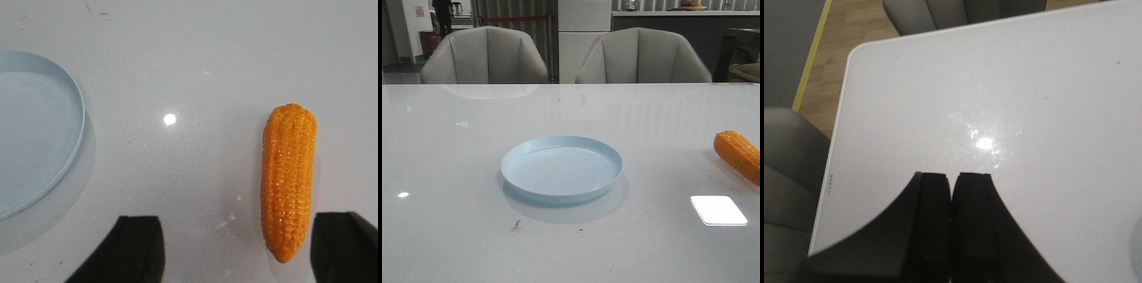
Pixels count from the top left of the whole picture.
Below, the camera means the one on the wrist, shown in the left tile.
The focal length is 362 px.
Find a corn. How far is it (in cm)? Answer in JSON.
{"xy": [289, 181], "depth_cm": 28.8}
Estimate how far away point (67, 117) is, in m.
0.358
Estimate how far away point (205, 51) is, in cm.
40.2
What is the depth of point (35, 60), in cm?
38.7
